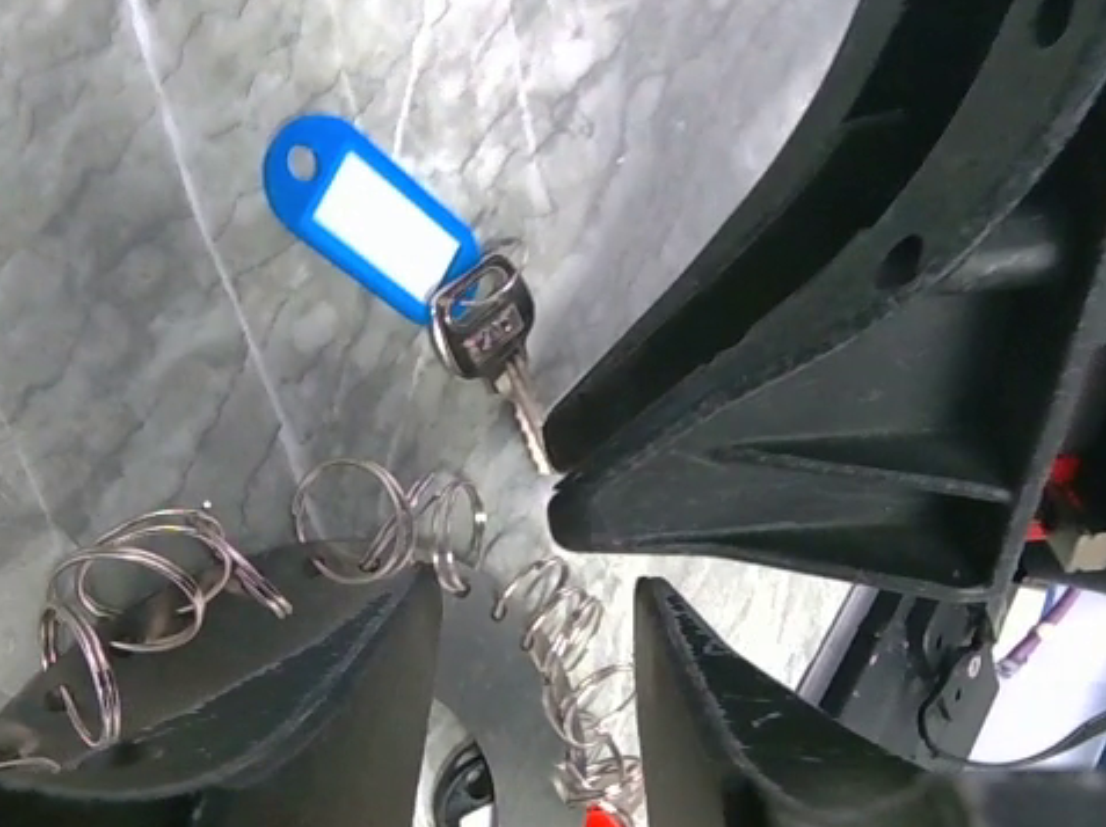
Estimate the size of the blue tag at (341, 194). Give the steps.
Actual span ≈ 4.1 cm
Endpoints: (274, 141), (451, 280)
Span in the image = √((451 - 274)² + (280 - 141)²) = 225 px
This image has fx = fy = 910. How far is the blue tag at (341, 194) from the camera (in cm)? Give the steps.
Depth = focal length × actual span / span in the image = 910 × 4.1 / 225 = 16.6 cm
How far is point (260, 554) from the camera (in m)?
0.161
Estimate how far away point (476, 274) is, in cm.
18.4
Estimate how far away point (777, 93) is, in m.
0.251
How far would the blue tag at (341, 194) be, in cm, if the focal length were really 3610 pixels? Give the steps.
Depth = focal length × actual span / span in the image = 3610 × 4.1 / 225 = 65.8 cm
